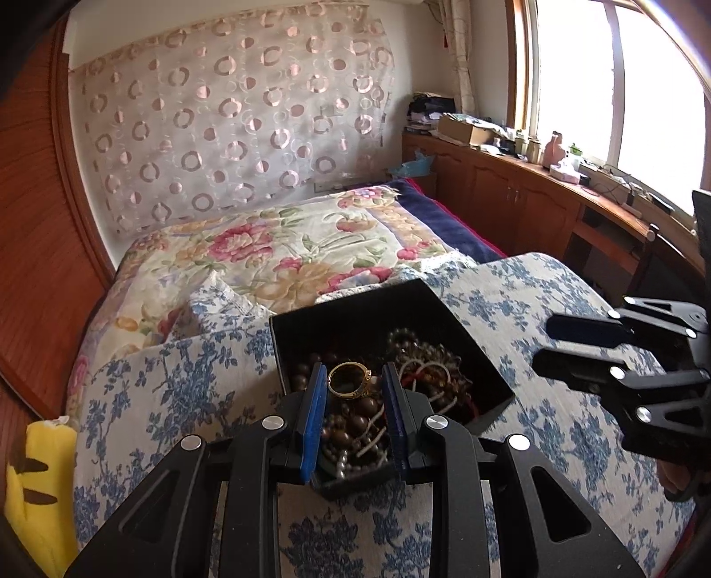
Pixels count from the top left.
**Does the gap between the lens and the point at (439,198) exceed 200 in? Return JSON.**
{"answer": false}

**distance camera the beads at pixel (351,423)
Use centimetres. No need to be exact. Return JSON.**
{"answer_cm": 16}

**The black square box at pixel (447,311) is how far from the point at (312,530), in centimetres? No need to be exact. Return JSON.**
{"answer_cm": 18}

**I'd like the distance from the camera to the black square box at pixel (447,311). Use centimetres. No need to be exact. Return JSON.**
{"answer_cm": 20}

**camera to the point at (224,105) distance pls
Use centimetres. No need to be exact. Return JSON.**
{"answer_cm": 129}

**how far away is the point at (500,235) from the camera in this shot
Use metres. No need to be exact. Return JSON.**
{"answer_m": 1.39}

